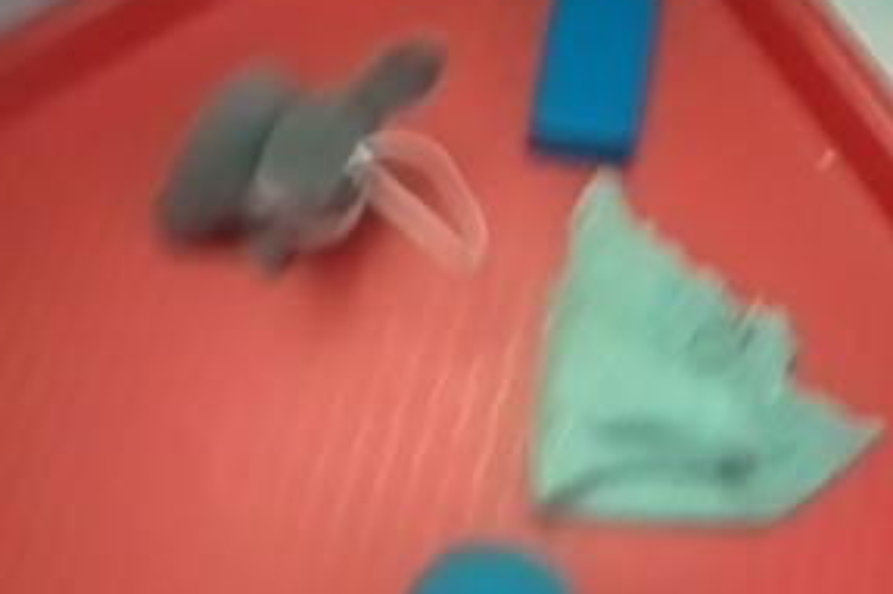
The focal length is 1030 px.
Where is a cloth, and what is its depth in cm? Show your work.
Pixel: (673, 374)
Opposite edges: (544, 316), (791, 511)
Size in the image = sqrt((791 - 544)^2 + (511 - 316)^2) = 315 px
Real size: about 8.2 cm
Distance from the camera = focal length * real size / size in the image = 1030 * 8.2 / 315 = 26.8 cm
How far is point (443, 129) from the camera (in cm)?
30.0
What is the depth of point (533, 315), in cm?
28.5
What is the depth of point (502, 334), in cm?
28.5
